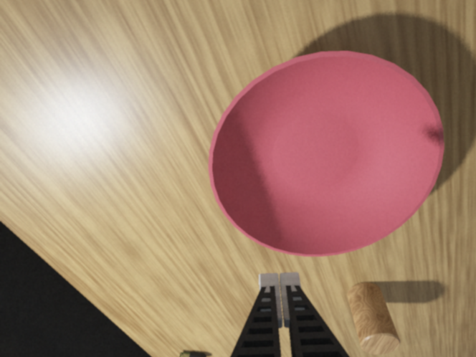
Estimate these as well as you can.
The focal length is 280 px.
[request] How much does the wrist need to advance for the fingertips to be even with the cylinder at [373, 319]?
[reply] 8.3 centimetres
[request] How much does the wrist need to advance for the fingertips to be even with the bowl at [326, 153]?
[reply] 13.1 centimetres
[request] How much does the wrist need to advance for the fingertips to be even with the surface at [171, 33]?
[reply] 14.1 centimetres
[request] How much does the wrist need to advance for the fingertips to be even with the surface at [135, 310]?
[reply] 15.0 centimetres
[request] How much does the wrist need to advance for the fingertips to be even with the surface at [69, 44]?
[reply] 14.5 centimetres
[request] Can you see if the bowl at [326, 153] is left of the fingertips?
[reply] no
